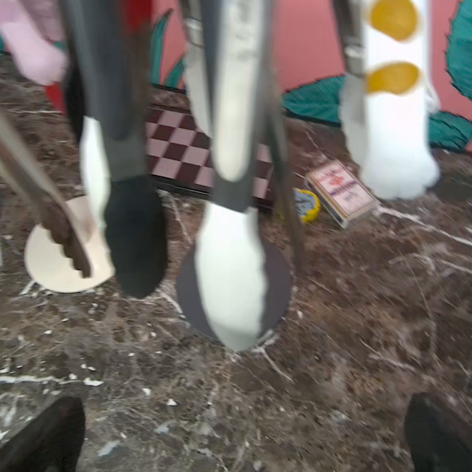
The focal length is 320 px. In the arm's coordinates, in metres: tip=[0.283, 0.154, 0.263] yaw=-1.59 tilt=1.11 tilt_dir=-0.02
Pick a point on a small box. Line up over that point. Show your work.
Small box: pixel (342, 193)
Going straight down, the gripper lands at: (239, 462)
Gap right in the picture ≈ 0.140 m
Gap up in the picture ≈ 0.293 m
Picture right, in the arm's axes = (cos(yaw), sin(yaw)) = (cos(-1.59), sin(-1.59)) = (-0.019, -1.000)
Picture up, in the arm's axes = (-sin(yaw), cos(yaw)) = (1.000, -0.019)
Move = gap right × picture right + gap up × picture up = 0.140 × (-0.019, -1.000) + 0.293 × (1.000, -0.019) = (0.290, -0.146) m
New position = tip + move = (0.283, 0.154) + (0.290, -0.146) = (0.573, 0.008) m
Length of the move = √(0.290² + (-0.146)²) = 0.325 m
Lined up before the move (within 0.02 m)? 0.325 ≥ 0.02, so no
